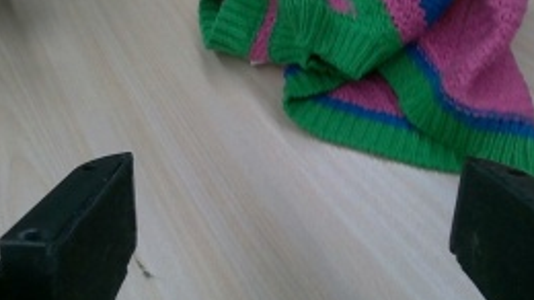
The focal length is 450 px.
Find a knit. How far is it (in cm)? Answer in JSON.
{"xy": [389, 23], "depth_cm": 18.9}
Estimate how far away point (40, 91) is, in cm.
25.7
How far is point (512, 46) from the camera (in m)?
0.221
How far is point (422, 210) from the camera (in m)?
0.186
